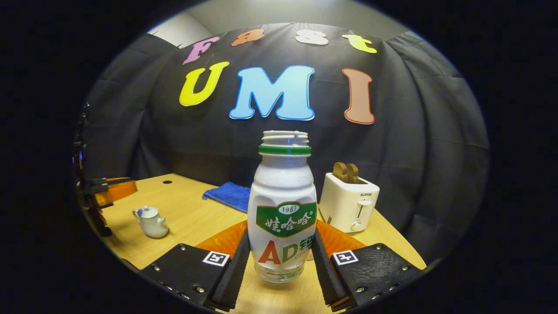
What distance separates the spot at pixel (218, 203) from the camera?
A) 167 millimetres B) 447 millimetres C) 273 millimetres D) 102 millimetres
B) 447 millimetres
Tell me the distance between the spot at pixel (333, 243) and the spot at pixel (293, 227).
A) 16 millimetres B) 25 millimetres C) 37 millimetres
C) 37 millimetres
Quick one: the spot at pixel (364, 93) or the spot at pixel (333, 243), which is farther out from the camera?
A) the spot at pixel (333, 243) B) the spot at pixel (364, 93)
B) the spot at pixel (364, 93)
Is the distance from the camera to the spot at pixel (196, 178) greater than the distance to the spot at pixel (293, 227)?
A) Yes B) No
A) Yes
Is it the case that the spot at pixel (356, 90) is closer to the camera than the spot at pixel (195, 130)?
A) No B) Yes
B) Yes
